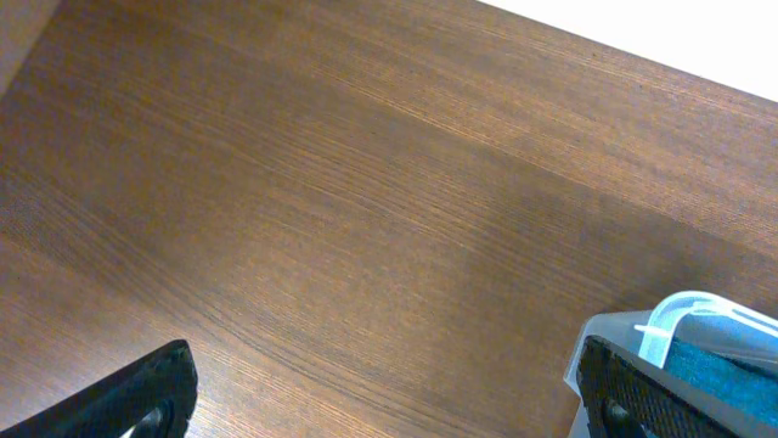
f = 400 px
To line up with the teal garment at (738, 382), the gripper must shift right.
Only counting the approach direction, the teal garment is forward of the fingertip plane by 8.7 cm.
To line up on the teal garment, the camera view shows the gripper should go down.
